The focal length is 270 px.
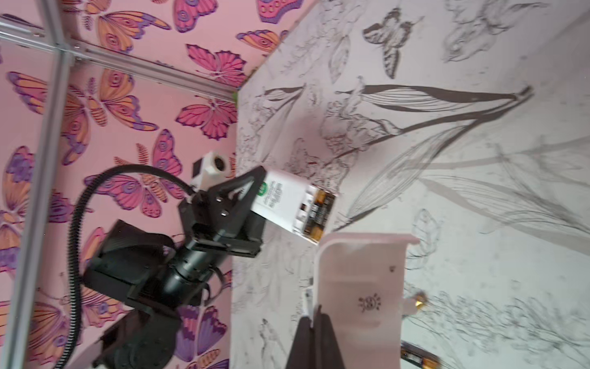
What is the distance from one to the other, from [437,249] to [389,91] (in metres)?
0.178

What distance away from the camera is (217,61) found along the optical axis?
71.1cm

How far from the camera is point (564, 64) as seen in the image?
185 mm

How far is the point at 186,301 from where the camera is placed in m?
0.358

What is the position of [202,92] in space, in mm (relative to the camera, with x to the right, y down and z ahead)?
(-261, -247, 795)

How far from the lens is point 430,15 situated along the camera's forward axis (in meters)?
0.282

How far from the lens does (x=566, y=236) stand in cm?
18.0

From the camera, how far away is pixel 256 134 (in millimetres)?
655

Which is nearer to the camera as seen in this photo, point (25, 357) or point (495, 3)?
point (495, 3)

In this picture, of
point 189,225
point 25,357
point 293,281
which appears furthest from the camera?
point 25,357

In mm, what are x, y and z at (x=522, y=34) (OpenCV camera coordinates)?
(187, -115, 209)

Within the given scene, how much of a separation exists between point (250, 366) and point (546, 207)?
1.903 ft

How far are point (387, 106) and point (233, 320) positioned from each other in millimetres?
587

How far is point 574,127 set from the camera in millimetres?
179

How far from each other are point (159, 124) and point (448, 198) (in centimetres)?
71.3

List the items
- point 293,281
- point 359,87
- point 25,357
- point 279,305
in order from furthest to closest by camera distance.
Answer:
1. point 25,357
2. point 279,305
3. point 293,281
4. point 359,87

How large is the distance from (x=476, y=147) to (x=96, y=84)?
79.5 cm

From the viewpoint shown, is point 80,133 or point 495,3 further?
point 80,133

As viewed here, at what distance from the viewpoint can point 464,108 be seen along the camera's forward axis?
0.805 feet

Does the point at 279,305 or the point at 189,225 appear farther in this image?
the point at 279,305

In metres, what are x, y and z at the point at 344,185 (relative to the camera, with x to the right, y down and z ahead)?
(0.070, 0.001, 0.378)

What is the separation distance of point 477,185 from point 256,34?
0.554 meters

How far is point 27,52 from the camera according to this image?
619mm
